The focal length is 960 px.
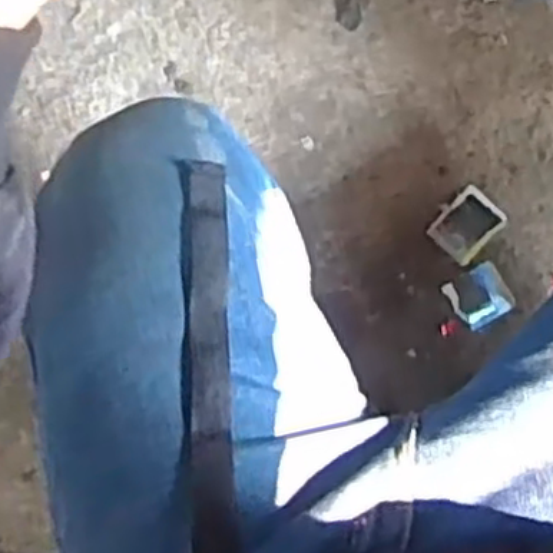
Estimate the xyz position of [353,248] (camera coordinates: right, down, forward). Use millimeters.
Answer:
(67, -24, 833)

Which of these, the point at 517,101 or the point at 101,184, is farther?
the point at 517,101

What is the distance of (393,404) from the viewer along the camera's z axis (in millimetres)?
813

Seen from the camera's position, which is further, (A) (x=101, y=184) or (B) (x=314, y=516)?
(A) (x=101, y=184)

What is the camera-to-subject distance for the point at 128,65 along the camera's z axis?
0.868 metres

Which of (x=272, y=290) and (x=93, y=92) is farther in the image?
(x=93, y=92)

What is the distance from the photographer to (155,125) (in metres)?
0.625

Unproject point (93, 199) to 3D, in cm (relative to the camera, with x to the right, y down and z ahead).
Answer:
(-11.0, -4.8, 60.7)

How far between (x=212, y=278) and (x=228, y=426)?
0.286ft

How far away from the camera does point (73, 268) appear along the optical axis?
590 millimetres

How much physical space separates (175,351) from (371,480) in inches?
5.30

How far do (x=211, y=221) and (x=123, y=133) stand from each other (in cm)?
8.8

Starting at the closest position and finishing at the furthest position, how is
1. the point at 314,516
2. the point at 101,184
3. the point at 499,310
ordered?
the point at 314,516
the point at 101,184
the point at 499,310

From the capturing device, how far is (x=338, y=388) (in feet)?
1.993

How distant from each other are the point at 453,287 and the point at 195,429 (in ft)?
1.108

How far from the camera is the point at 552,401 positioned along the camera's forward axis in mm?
559

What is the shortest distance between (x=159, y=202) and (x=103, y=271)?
2.08 inches

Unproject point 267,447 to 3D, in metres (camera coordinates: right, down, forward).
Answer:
(-0.004, 0.098, 0.568)

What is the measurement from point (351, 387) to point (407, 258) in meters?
0.242

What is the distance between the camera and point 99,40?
0.875m

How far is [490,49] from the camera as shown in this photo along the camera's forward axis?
818mm

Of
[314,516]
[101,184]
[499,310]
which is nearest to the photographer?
[314,516]

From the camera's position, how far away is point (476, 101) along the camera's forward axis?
0.824m
